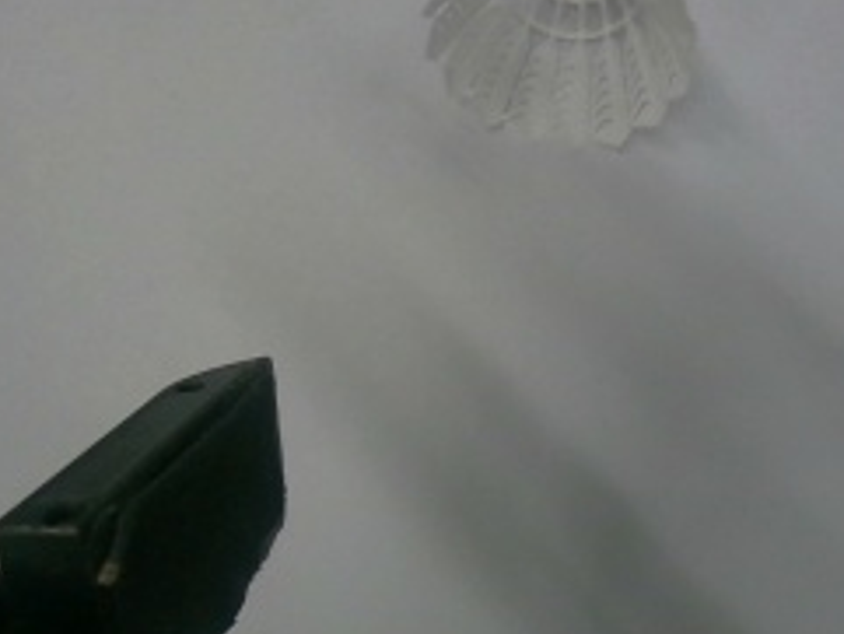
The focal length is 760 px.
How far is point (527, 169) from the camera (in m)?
0.206
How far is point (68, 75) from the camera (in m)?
0.211
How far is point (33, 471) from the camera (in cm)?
18.5
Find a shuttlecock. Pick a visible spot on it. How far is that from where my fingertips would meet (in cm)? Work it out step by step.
Where the fingertips would meet: at (591, 401), depth ≈ 11.2 cm
Shuttlecock: at (562, 19), depth ≈ 21.7 cm
Ahead = object depth - fingertip depth = 21.7 - 11.2 = 10.5 cm
Right of the fingertips ≈ 0.0 cm
Down from the fingertips ≈ -10.3 cm
Total distance = sqrt(ahead^2 + right^2 + down^2) = sqrt(10.5^2 + 0.0^2 + (-10.3)^2) = 14.7 cm
